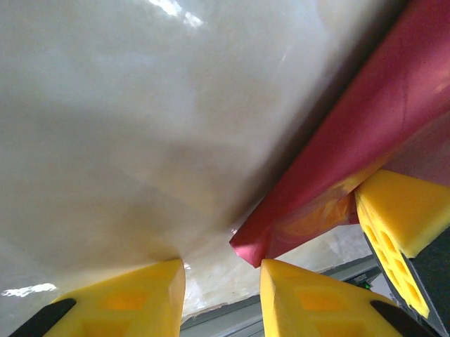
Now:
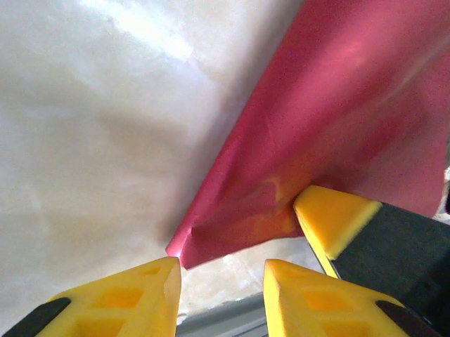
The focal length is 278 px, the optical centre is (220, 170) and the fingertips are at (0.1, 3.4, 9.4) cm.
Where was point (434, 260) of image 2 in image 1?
out of view
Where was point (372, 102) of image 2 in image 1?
out of view
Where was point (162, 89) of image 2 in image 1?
[270, 35]
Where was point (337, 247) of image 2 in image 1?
[418, 244]
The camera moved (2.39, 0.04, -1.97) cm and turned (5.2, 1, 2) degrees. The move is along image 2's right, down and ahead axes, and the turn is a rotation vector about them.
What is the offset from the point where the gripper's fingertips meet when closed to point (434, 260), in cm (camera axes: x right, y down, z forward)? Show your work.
Same point in image 1: out of view, so can't triangulate
Depth ≈ 11.4 cm
Right of the camera ≈ 8.9 cm
Down from the camera ≈ 3.8 cm
From the fingertips = (right, down, depth) - fingertips = (8.9, 3.8, 11.4) - (0.1, 3.4, 9.4) = (8.8, 0.4, 2.0) cm
If I closed now, would that point be between the fingertips? no
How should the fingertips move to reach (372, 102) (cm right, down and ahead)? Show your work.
Same point in image 1: out of view, so can't triangulate
Depth ≈ 13.0 cm
Right of the camera ≈ 7.2 cm
Down from the camera ≈ -3.3 cm
From the fingertips = (right, down, depth) - fingertips = (7.2, -3.3, 13.0) - (0.1, 3.4, 9.4) = (7.1, -6.7, 3.6) cm
If I closed now, would that point be between the fingertips? no
